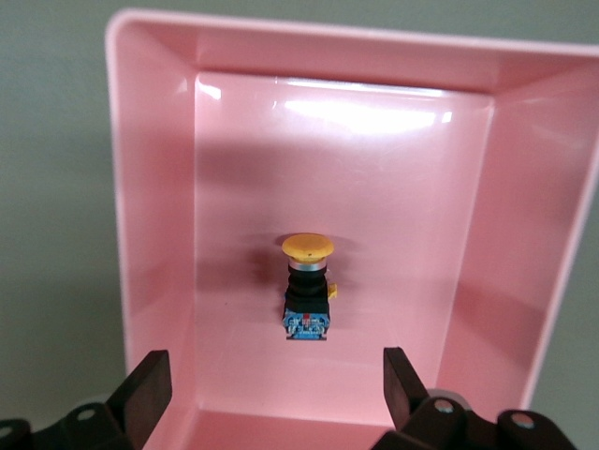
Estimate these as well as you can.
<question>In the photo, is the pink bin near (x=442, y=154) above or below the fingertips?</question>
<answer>above</answer>
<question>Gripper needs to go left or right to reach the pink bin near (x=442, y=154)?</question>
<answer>right</answer>
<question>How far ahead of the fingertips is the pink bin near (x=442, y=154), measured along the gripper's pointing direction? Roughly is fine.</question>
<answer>12 cm</answer>
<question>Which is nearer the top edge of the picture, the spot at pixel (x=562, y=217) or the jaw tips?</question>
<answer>the spot at pixel (x=562, y=217)</answer>
